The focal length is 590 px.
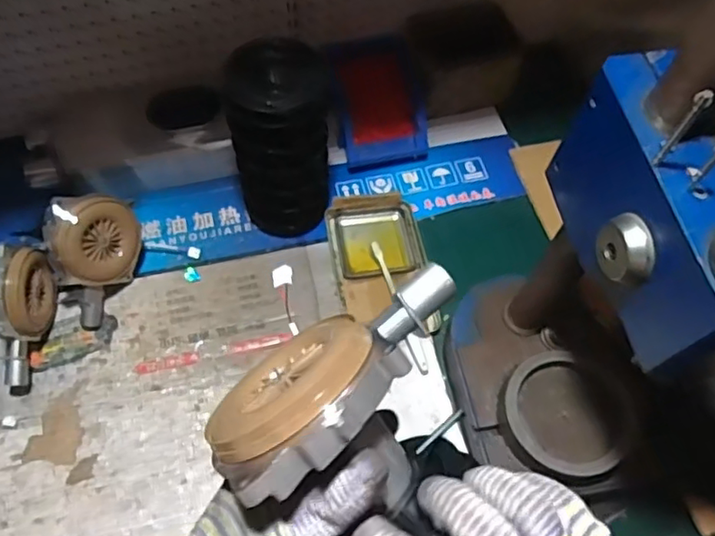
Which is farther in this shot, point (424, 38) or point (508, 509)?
point (424, 38)

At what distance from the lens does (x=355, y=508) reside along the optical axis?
271 millimetres

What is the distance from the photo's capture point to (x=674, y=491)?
2.155 feet

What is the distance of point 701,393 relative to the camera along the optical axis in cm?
68.4

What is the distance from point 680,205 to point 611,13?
2.110ft

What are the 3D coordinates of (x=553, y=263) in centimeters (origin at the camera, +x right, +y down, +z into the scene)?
(20.1, -0.4, 62.3)

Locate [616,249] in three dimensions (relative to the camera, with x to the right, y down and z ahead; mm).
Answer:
(169, -12, 399)

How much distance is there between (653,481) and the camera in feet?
2.150

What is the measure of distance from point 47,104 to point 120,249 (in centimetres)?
25.5

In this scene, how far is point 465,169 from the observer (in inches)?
33.58

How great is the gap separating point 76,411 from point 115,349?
0.268 ft

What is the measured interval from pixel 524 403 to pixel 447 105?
44.3 cm

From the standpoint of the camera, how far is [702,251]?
0.350 metres

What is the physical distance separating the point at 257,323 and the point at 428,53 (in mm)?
453

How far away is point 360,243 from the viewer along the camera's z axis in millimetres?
782

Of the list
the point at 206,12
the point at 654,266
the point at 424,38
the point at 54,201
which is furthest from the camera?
the point at 424,38

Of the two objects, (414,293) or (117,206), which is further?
(117,206)

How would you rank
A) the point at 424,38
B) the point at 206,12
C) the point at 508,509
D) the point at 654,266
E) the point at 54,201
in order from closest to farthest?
the point at 508,509 → the point at 654,266 → the point at 54,201 → the point at 206,12 → the point at 424,38

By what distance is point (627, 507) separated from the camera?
64.9 centimetres

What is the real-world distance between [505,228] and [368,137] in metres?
0.226

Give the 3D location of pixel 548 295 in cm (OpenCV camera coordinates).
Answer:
(20.2, 2.9, 64.2)

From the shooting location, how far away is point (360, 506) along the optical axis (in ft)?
0.892
